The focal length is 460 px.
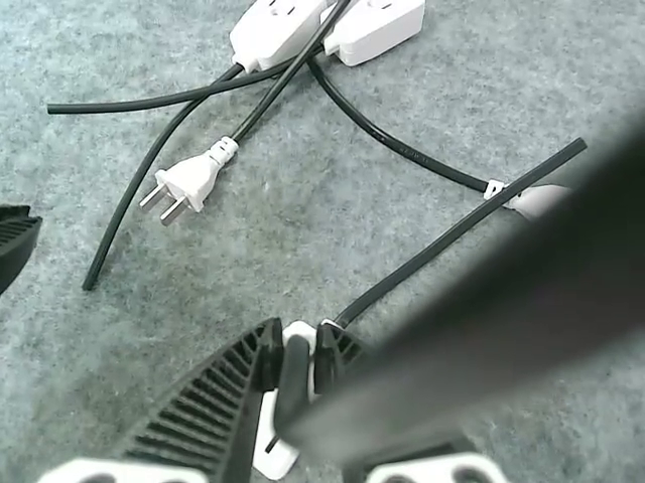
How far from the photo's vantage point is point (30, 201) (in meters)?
0.237

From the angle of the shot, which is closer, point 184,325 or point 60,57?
point 184,325

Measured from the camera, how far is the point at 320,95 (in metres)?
0.241

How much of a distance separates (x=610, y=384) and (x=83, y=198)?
0.832ft

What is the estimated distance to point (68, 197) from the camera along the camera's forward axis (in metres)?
0.235

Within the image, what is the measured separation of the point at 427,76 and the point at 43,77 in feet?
0.711

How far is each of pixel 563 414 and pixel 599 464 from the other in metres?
0.021

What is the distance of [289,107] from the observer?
9.48 inches

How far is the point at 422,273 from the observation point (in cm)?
20.6

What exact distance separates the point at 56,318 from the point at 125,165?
83 millimetres

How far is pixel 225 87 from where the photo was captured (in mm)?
238

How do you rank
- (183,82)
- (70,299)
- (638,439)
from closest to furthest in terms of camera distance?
(638,439), (70,299), (183,82)

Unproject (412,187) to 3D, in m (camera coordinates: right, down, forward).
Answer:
(0.045, -0.024, 0.219)

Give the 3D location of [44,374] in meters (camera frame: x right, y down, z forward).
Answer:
(-0.121, 0.061, 0.203)

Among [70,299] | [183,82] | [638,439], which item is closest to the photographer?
[638,439]

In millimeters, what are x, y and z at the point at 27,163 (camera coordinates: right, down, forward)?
(-156, -40, 247)

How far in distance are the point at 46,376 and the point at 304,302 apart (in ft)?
0.389

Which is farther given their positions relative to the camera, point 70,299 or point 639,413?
point 70,299

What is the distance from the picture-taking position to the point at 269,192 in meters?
0.227

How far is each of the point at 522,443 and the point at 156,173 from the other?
0.198 m

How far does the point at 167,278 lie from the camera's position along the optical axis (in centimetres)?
21.7

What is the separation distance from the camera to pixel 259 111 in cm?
23.6
